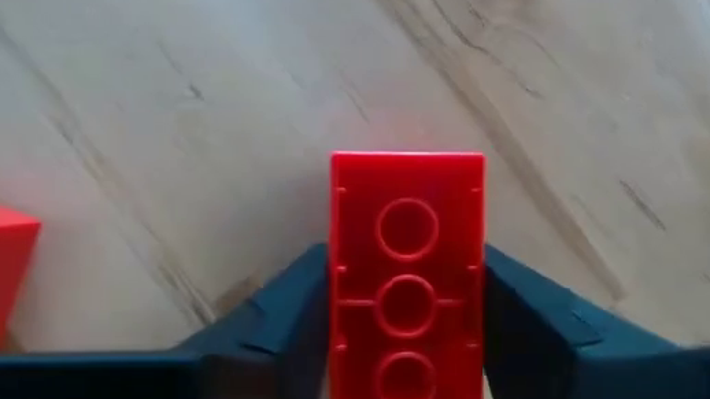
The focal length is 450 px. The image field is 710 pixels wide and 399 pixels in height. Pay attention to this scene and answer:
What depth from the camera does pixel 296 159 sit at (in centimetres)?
11.2

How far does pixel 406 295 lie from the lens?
90mm

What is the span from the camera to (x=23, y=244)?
0.104 metres

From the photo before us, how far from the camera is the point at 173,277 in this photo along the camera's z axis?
11.2 centimetres

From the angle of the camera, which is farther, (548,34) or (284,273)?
(548,34)

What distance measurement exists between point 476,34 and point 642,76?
0.045 meters

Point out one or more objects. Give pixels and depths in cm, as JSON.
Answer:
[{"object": "red block", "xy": [407, 285], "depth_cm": 9.0}]

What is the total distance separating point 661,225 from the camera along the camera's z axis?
114mm

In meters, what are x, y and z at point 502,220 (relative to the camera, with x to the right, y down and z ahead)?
(0.038, 0.005, 0.113)

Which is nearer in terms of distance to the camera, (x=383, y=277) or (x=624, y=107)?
(x=383, y=277)

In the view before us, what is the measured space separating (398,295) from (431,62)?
5.9cm

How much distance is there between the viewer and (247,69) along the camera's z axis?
11.1cm

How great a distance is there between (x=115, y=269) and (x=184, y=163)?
3.2cm

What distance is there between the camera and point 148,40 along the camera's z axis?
111 millimetres

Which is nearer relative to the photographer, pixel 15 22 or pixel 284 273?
pixel 284 273

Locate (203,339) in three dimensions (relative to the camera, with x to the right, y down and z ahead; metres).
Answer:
(-0.021, 0.019, 0.062)

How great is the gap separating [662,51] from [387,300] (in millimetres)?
97

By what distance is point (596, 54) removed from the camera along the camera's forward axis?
11.3 cm
